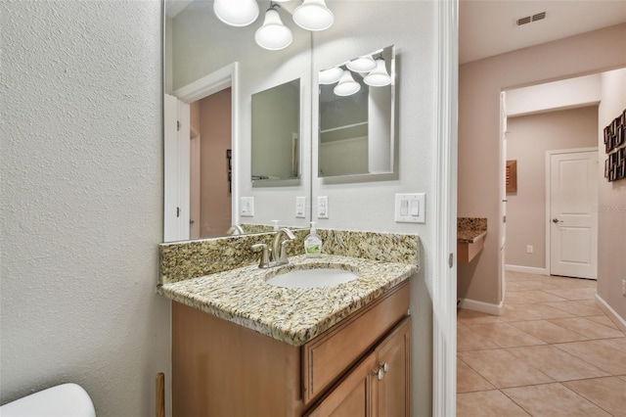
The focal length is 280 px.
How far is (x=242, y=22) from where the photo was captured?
47.3 inches

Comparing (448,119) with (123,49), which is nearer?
(123,49)

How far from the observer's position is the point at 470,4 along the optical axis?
6.93ft

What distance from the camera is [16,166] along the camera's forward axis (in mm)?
605

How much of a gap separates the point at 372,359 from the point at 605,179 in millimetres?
3435

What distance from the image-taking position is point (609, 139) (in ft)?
8.94

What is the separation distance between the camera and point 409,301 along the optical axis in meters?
1.21

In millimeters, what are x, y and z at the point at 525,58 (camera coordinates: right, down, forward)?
(2082, -1469, 2744)

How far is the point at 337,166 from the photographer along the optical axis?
1446 millimetres

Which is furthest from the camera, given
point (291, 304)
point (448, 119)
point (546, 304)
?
point (546, 304)

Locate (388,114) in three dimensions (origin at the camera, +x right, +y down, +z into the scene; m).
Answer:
(0.35, -0.43, 1.29)

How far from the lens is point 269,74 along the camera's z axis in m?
1.44

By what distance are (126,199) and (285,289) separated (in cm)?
52

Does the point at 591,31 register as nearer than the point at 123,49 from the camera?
No

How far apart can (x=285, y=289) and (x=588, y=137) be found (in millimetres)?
5333

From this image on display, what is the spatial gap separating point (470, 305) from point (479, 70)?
8.27ft

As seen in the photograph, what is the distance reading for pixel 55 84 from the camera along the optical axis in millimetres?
659

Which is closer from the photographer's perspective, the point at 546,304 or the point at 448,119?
the point at 448,119

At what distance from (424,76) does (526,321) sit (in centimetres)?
273

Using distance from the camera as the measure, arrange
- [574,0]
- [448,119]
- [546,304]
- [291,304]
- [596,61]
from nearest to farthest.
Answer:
[291,304]
[448,119]
[574,0]
[596,61]
[546,304]

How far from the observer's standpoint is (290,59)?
1523mm

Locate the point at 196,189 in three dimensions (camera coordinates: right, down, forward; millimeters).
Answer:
(-434, -71, 1042)

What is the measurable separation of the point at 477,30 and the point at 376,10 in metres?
1.73
